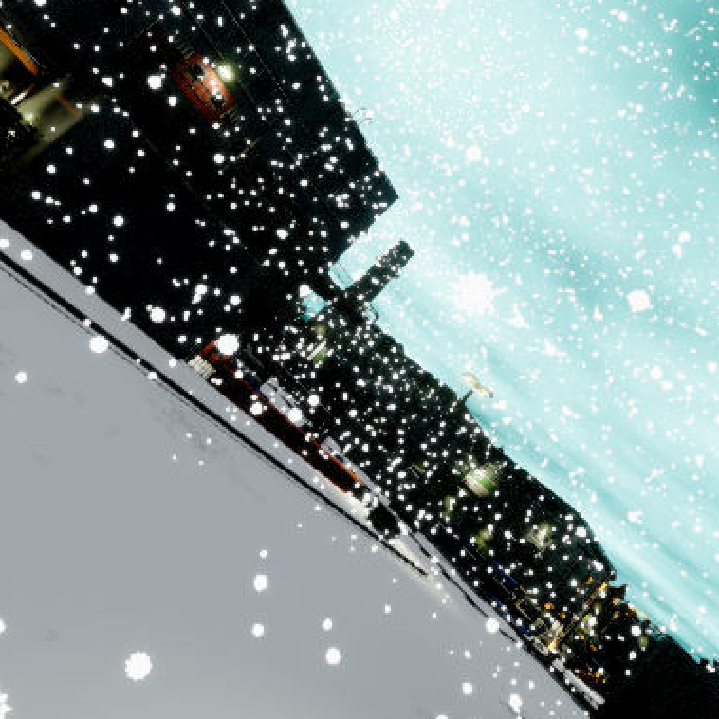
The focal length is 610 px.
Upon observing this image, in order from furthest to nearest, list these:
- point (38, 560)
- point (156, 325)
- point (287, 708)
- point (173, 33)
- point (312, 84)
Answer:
point (312, 84) → point (173, 33) → point (156, 325) → point (287, 708) → point (38, 560)

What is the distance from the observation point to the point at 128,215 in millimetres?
21310

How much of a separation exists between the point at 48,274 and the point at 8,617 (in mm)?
14154

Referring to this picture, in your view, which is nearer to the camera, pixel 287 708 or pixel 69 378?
pixel 287 708

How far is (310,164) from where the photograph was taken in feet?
107

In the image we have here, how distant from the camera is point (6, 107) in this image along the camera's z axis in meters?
19.1

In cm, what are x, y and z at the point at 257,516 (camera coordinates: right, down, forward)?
(-248, 375, 1562)

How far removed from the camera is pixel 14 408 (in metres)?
9.23

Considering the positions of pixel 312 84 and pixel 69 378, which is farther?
pixel 312 84

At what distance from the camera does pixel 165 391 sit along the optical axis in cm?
1915

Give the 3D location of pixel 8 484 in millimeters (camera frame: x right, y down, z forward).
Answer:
(-4012, 1376, 7421)

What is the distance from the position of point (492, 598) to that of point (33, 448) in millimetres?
62499

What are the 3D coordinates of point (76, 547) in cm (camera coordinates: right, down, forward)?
(-326, 212, 755)

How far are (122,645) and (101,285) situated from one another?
695 inches

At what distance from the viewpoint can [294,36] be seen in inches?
1139

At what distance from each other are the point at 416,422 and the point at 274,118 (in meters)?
54.5

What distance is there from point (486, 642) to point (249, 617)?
26993 millimetres

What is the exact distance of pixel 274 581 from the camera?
41.1 feet

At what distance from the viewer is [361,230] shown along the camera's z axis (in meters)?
36.7

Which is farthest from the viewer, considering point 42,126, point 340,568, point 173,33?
point 173,33

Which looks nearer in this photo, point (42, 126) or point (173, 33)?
point (42, 126)

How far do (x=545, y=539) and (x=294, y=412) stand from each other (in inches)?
3033

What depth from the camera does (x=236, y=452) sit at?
66.5ft
